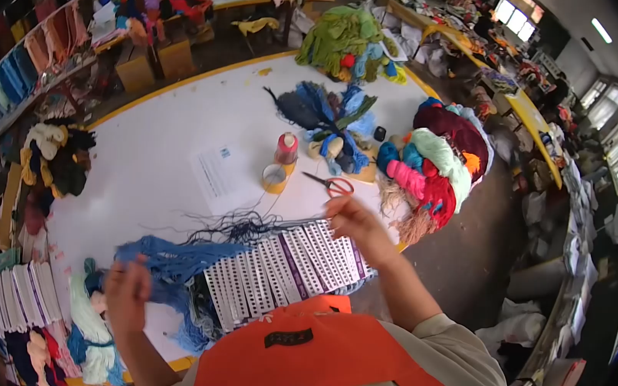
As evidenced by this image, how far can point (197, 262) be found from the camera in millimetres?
683

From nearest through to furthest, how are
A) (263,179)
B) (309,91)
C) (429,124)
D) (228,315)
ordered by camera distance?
(228,315), (263,179), (429,124), (309,91)

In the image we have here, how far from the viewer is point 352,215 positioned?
0.380 meters

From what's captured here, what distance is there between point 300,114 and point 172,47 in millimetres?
1675

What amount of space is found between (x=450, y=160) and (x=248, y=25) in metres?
2.082

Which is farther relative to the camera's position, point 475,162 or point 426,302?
point 475,162

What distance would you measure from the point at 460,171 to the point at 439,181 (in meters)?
0.109

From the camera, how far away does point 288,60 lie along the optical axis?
121.5 centimetres

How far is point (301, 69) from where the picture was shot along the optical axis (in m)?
1.187

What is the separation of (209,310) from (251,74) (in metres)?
1.106

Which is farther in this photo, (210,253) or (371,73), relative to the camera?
(371,73)

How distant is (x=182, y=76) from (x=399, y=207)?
237.8 cm

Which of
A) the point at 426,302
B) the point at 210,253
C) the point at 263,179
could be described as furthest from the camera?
the point at 263,179

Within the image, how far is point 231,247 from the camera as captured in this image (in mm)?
731

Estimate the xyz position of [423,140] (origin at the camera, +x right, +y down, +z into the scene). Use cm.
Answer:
(46.9, -21.0, 86.5)

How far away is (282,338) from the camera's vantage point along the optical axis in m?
0.250

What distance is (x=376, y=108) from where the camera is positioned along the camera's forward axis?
1151 mm

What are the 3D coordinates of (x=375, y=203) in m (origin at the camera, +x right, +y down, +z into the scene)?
(0.264, 0.042, 0.919)

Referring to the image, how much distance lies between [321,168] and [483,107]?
253.3 cm

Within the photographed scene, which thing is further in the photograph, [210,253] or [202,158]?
[202,158]

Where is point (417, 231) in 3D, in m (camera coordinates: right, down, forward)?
(0.435, 0.156, 0.871)

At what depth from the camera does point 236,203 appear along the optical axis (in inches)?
32.02

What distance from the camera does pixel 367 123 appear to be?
1.074 meters
